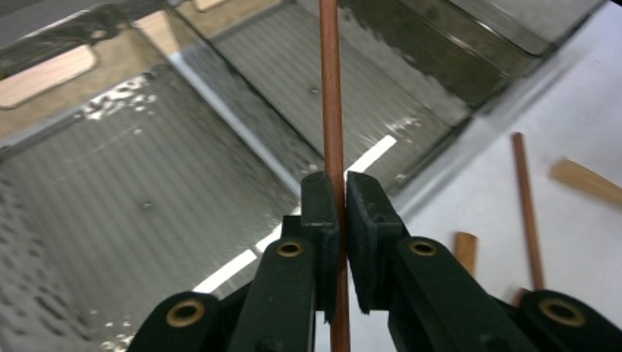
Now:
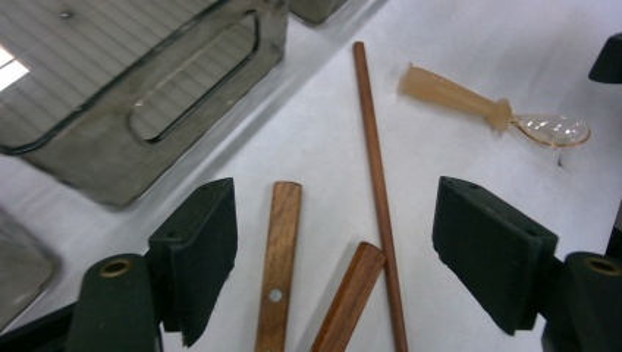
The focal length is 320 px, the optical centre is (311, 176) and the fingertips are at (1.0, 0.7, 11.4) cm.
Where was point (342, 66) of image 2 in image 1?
[503, 149]
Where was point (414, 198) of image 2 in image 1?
[560, 263]
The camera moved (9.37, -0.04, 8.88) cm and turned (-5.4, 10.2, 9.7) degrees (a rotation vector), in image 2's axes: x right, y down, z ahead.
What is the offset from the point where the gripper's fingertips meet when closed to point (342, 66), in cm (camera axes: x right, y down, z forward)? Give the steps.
In image 1: (503, 149)
Lens distortion: small
Corrected for the turn = (503, 149) rotated by (5.4, -10.2, -9.7) degrees = (426, 96)
Parallax in x = 426 − 342 = 84 px
Pixels from centre = 426 − 311 = 115 px
Depth = (focal length × move right − pixels from centre × move ahead) / parallax = (320 × 9.37 − 115 × 8.88) / 84 = (2998.4 − 1021.2) / 84 = 1977.2 / 84 = 23.5 cm
Right of the camera = (x − centre x) × depth / focal length = (342 − 311) × 23.5 / 320 = 2.3 cm
Down from the camera = (y − centre y) × depth / focal length = (66 − 176) × 23.5 / 320 = -8.1 cm
From the fingertips = (right, down, depth) − fingertips = (2.3, -8.1, 23.5) − (1.0, 0.7, 11.4) = (1.3, -8.8, 12.1) cm
Between the fingers? no
